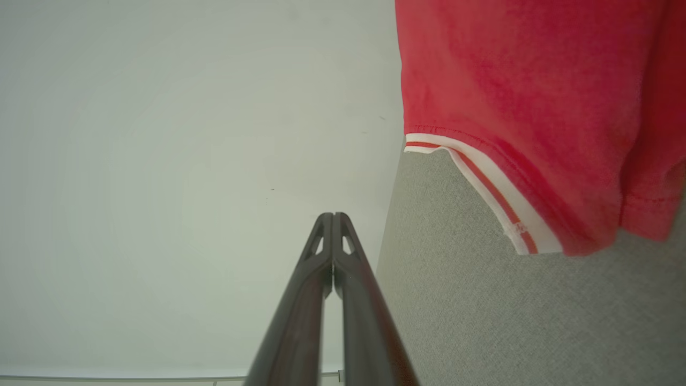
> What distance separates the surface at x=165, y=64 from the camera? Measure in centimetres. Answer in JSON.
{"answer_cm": 47.0}
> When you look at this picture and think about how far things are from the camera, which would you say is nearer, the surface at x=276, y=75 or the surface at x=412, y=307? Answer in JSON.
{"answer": "surface at x=412, y=307"}
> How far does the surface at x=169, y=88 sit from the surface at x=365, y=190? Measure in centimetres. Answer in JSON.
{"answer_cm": 45.8}
